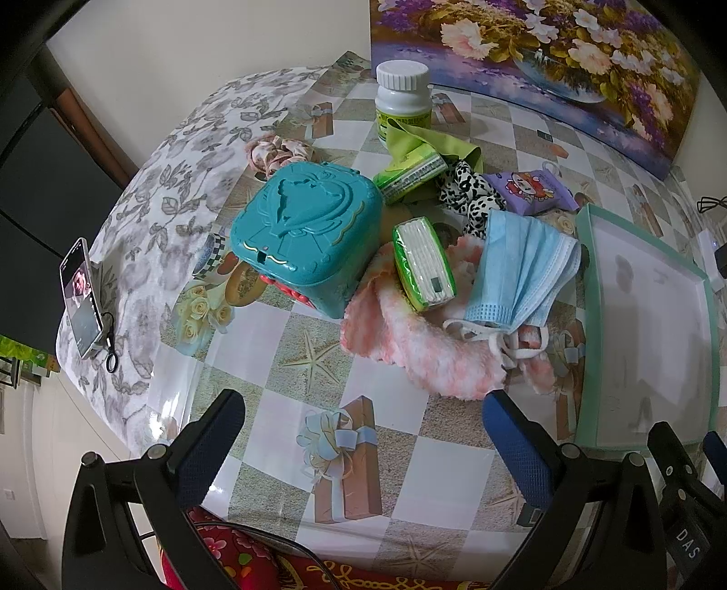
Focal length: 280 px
point (x=270, y=109) depth estimate - 34 cm
white-capped bottle position in the image - (x=402, y=100)
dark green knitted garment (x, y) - not in view
point (x=216, y=340) depth value - 22 cm
green tissue pack position in the image - (x=425, y=265)
black-and-white spotted fabric visible - yes
purple cartoon packet in frame - yes
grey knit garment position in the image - not in frame
